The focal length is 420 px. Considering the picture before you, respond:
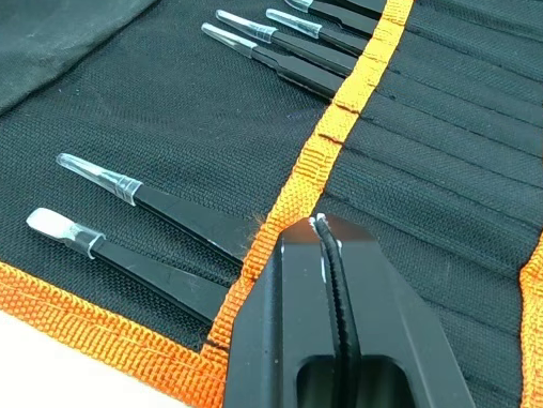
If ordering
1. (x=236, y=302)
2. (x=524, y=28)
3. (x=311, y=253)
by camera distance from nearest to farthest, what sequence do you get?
(x=311, y=253)
(x=236, y=302)
(x=524, y=28)

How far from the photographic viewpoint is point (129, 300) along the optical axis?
0.10 metres

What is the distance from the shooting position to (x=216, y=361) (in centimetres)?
9.2

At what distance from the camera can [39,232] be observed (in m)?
0.10

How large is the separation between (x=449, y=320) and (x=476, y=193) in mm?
37

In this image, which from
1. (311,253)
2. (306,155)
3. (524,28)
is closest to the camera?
(311,253)

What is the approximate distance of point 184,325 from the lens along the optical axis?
0.10 metres

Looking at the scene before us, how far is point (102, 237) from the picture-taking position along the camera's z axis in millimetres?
104

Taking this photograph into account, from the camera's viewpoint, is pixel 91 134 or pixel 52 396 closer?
pixel 52 396

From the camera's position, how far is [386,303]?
65 millimetres

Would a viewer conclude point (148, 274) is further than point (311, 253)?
Yes

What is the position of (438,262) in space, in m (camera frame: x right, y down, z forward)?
(0.043, 0.015, 0.108)

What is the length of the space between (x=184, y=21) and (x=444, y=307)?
0.13 m

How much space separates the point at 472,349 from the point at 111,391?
7.9 cm

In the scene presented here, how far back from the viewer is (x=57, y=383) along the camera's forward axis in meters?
0.09

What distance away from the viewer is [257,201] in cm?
11.3

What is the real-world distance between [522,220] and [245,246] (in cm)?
7.3

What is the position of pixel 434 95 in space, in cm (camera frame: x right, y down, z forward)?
(5.4, -3.6, 14.0)

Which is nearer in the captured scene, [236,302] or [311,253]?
[311,253]

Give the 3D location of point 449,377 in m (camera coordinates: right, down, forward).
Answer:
(0.024, 0.023, 0.057)

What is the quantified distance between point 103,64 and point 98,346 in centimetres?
9.1

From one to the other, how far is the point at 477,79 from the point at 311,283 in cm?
11.7

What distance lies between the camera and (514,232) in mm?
110
